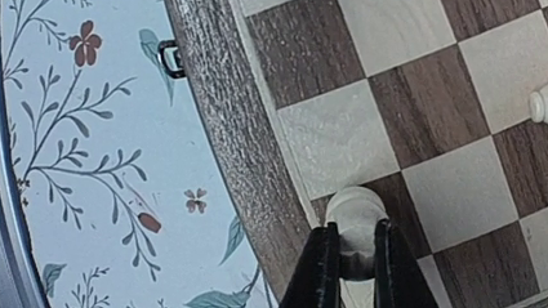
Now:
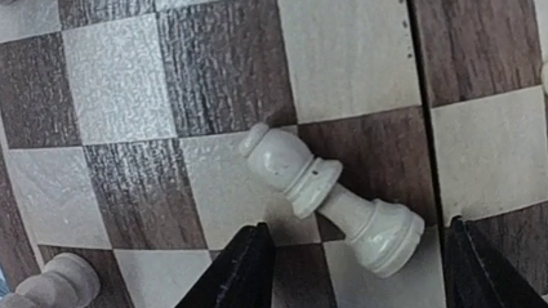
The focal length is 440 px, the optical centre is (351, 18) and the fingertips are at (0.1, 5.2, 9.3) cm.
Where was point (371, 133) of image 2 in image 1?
out of view
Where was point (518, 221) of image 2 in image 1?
out of view
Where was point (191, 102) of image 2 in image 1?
[464, 11]
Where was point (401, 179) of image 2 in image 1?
out of view
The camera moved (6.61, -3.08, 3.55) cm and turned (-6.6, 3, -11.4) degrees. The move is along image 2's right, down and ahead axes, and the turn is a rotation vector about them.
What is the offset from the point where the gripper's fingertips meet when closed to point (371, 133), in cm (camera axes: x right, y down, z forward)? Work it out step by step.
Same point in image 1: out of view, so can't triangulate
Depth by eye ≈ 9.7 cm
Right of the camera = (x − centre x) × depth ÷ focal length = (371 − 351) × 9.7 ÷ 440 = 0.4 cm
Down from the camera = (y − centre y) × depth ÷ focal length = (133 − 18) × 9.7 ÷ 440 = 2.5 cm
From the fingertips = (right, down, depth) − fingertips = (0.4, 2.5, 9.7) − (0.1, 5.2, 9.3) = (0.3, -2.7, 0.4) cm
Between the fingers? no
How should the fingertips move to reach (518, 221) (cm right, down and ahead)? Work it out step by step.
Same point in image 1: out of view, so can't triangulate
Depth by eye ≈ 9.7 cm
Right of the camera ≈ 4.2 cm
Down from the camera ≈ 5.1 cm
From the fingertips = (right, down, depth) − fingertips = (4.2, 5.1, 9.7) − (0.1, 5.2, 9.3) = (4.1, -0.1, 0.4) cm
Between the fingers? maybe
